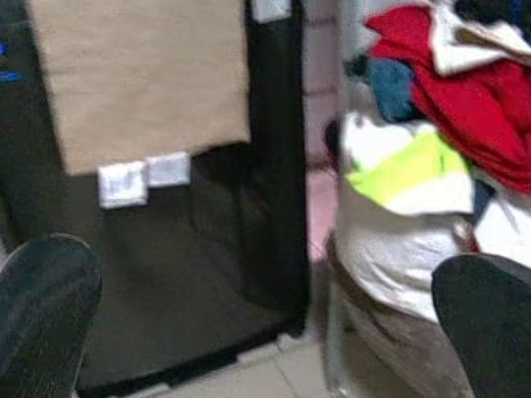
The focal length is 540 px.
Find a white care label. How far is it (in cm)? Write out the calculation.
Location: (121, 179)
Opposite edges: (98, 187), (146, 183)
Size in the image = √((146 - 98)² + (187 - 183)²) = 48 px
True size ≈ 7.4 cm
Distance = focal length · true size / size in the image = 540 · 7.4 / 48 = 83.2 cm
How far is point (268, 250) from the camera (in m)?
1.056
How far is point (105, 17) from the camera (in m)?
0.734
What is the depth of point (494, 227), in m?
0.527
